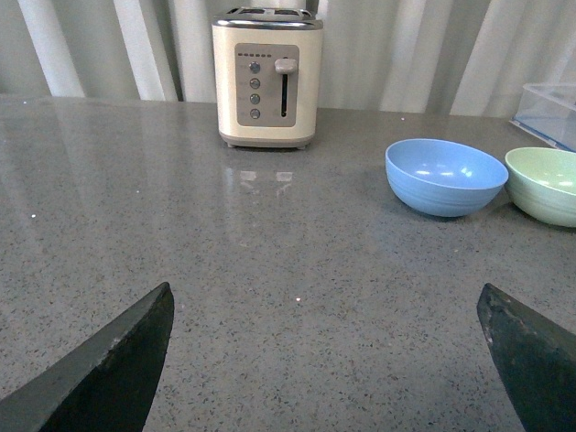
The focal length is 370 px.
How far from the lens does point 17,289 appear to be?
0.297 meters

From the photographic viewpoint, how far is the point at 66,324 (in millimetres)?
269

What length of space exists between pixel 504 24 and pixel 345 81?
1.005ft

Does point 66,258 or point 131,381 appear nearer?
point 131,381

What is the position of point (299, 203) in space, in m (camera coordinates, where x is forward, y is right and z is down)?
(0.436, 0.014, -0.015)

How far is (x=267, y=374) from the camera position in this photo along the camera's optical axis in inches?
9.48

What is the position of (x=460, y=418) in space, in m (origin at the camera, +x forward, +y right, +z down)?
(0.220, 0.106, 0.124)

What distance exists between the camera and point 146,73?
75.4 centimetres

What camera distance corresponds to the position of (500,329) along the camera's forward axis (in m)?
0.090

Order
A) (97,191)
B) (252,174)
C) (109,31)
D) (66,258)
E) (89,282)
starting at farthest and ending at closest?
(109,31) → (252,174) → (97,191) → (66,258) → (89,282)

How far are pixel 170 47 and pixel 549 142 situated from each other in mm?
751

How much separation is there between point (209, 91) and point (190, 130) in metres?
0.174

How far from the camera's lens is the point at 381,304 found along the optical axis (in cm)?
30.0

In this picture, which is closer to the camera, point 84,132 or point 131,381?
point 131,381

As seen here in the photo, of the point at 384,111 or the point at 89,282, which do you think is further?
the point at 384,111

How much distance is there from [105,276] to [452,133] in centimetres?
63.3

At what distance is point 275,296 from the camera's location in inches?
11.94

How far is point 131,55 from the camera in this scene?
0.740m

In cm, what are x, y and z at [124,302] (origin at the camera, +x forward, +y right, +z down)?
(29.0, -13.1, 6.9)

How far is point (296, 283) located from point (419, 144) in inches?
10.59

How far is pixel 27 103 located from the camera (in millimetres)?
735

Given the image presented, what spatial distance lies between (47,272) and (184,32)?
563mm

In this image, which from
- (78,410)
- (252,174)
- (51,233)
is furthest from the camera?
(252,174)
